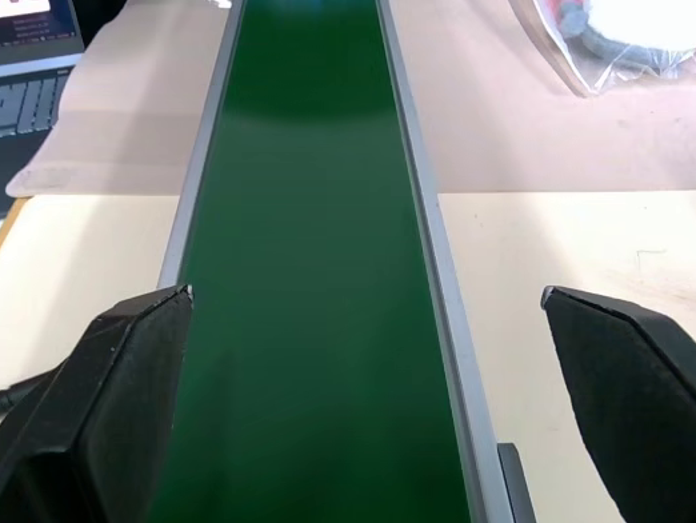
farther from camera: the spot at pixel 648,79 or the green conveyor belt seen at 307,292? Return JSON.
Answer: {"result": "spot at pixel 648,79"}
Which has more distance from the camera: the spot at pixel 223,239 or the spot at pixel 346,428? Return JSON.
Answer: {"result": "spot at pixel 223,239"}
Quick one: depth of the spot at pixel 478,175, in meters? Return JSON.
Answer: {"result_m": 0.314}
